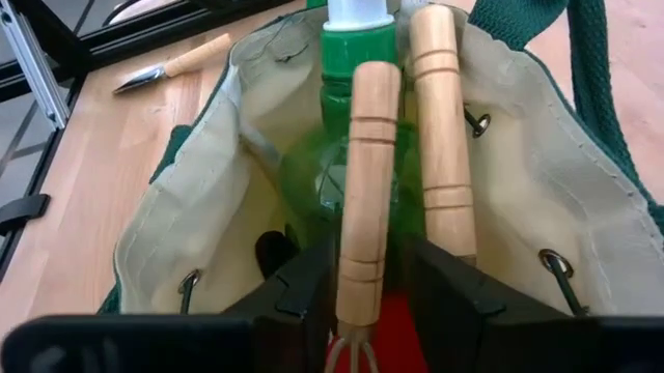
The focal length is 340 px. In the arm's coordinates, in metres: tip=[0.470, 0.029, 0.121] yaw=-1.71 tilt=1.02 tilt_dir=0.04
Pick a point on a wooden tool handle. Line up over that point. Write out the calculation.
Wooden tool handle: pixel (443, 146)
Spot straight below the gripper: (366, 245)
Offset right in the picture ≈ 0.030 m
Offset up in the picture ≈ 0.029 m
Picture right, in the arm's axes = (cos(yaw), sin(yaw)) = (cos(-1.71), sin(-1.71)) = (-0.139, -0.990)
Picture up, in the arm's axes = (-sin(yaw), cos(yaw)) = (0.990, -0.139)
Move = offset right × picture right + offset up × picture up = 0.030 × (-0.139, -0.990) + 0.029 × (0.990, -0.139) = (0.025, -0.034) m
Goal = tip + move = (0.470, 0.029) + (0.025, -0.034) = (0.495, -0.005) m
Distance to move = √(0.025² + (-0.034)²) = 0.042 m
Lined up to begin with (within 0.02 m)? 0.042 ≥ 0.02, so no
